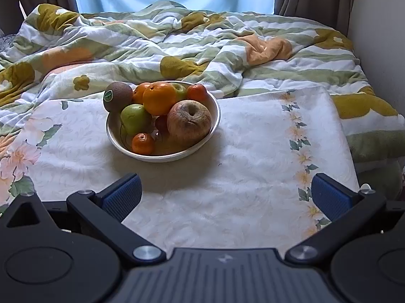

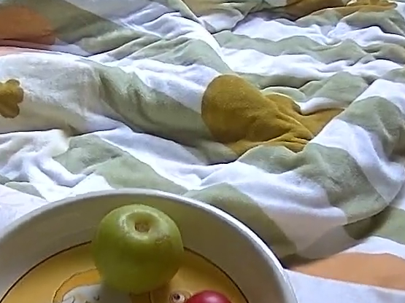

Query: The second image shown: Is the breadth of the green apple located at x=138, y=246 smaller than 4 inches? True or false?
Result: true
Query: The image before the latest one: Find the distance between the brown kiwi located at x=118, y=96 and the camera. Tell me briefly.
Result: I'd estimate 16.6 inches.
